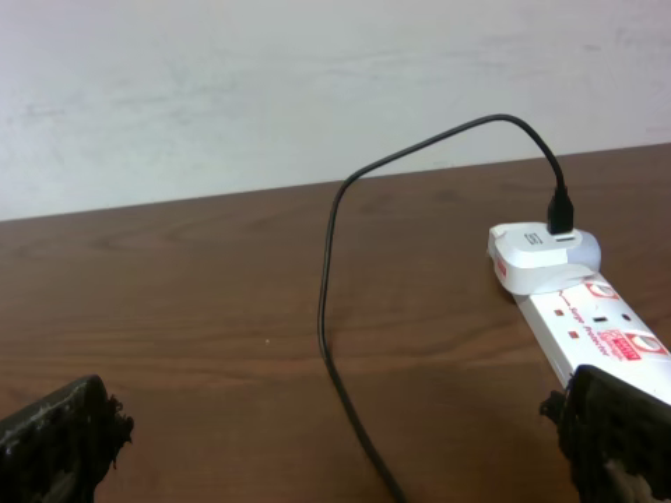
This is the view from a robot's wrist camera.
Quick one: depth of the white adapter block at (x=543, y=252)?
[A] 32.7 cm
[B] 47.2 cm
[A]
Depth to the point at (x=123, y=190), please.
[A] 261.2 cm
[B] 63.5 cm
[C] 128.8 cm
[B]
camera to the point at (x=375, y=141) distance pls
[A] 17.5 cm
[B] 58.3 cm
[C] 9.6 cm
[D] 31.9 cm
[B]
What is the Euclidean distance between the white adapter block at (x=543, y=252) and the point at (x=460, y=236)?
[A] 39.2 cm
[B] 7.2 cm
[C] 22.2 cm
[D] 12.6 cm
[D]
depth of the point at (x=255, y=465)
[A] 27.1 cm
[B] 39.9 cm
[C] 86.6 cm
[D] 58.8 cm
[A]
